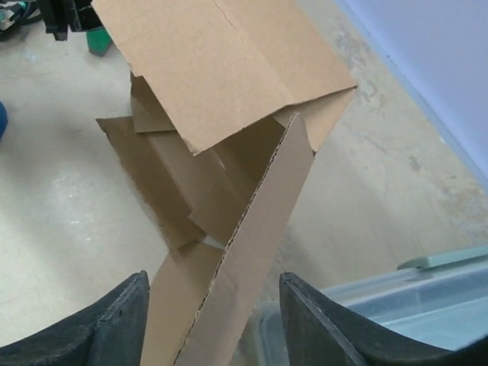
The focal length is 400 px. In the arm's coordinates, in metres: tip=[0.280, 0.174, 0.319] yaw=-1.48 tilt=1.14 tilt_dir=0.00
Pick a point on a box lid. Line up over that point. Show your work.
Box lid: pixel (213, 33)
Going straight down, the gripper lands at: (166, 309)
Error right in the image ≈ 0.005 m
Error up in the image ≈ 0.136 m
Image right, in the arm's axes = (cos(yaw), sin(yaw)) = (cos(-1.48), sin(-1.48)) = (0.091, -0.996)
Image up, in the arm's axes = (-sin(yaw), cos(yaw)) = (0.996, 0.091)
Move = error right × image right + error up × image up = 0.005 × (0.091, -0.996) + 0.136 × (0.996, 0.091) = (0.136, 0.007) m
Target = tip + move = (0.280, 0.174) + (0.136, 0.007) = (0.416, 0.181) m
Length of the move = √(0.136² + 0.007²) = 0.136 m
Already lined up (within 0.02 m)? 0.136 ≥ 0.02, so no
